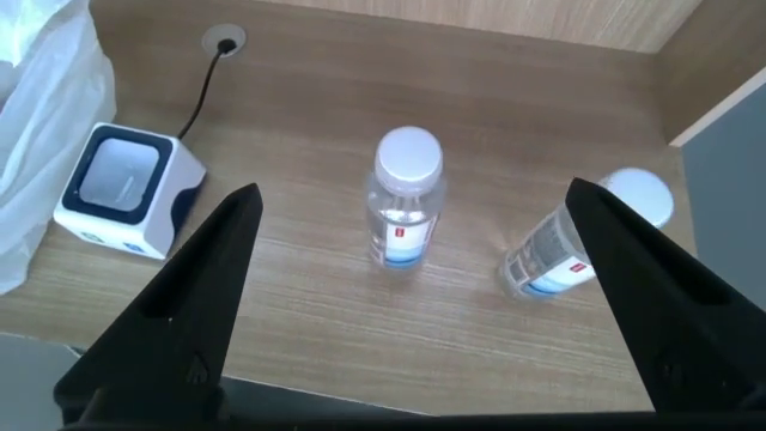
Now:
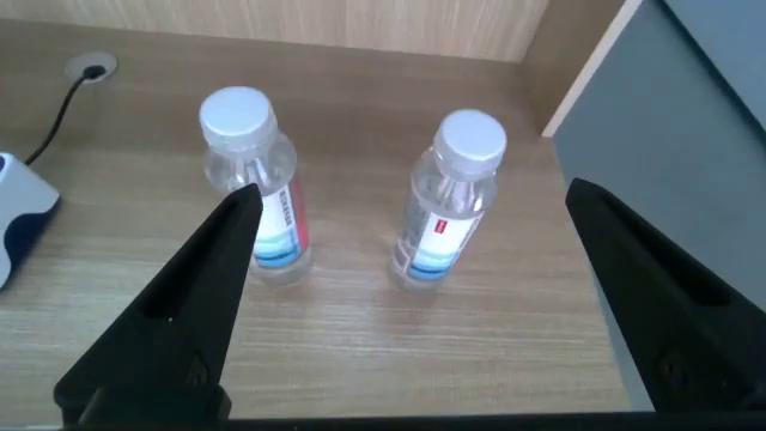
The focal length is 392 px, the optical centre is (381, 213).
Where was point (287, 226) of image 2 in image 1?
[423, 242]
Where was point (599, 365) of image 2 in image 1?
hidden
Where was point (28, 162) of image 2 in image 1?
[180, 136]
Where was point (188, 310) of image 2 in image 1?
on the gripper
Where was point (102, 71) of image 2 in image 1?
[233, 45]
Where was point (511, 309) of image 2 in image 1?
[613, 328]
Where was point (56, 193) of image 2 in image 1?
[204, 169]
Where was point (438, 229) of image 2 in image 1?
[575, 269]
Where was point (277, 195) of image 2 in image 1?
[426, 224]
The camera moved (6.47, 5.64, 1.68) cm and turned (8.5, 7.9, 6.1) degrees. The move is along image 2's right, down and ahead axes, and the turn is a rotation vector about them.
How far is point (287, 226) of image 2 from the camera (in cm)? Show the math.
In image 1: (423, 242)
Lens distortion: small
With the camera's turn undone = (423, 242) rotated by (-8.5, -7.9, -6.1) degrees = (375, 299)
Shift in x = 375 - 287 = 88 px
Pixels from centre = 375 - 381 = -6 px
Depth = (focal length · move right - pixels from centre · move ahead) / shift = (392 · 6.47 - (-6) · 1.68) / 88 = (2536.24 - (-10.08)) / 88 = 2546.32 / 88 = 28.9 cm
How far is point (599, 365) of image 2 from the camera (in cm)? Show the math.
In image 1: hidden, so can't triangulate
Estimated depth ≈ 35.5 cm
